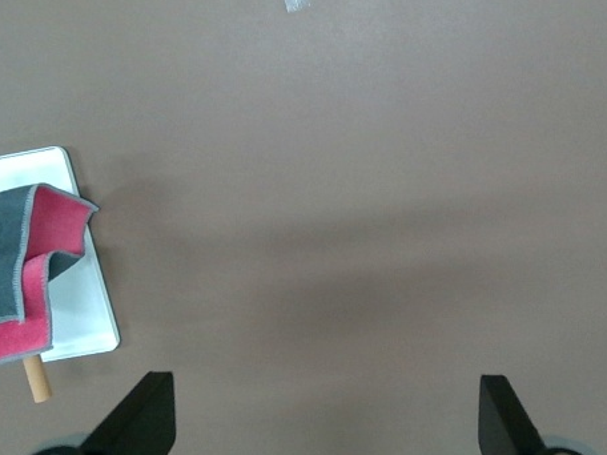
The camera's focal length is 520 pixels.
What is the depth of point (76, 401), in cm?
61.6
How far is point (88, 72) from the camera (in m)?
0.546
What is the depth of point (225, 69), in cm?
54.4
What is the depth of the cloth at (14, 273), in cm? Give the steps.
Real size ≈ 15.9 cm
Edge pixels: (14, 189), (14, 358)
Apparent size = 358 − 189 = 169 px
Depth = focal length × real size / apparent size = 520 × 15.9 / 169 = 48.9 cm
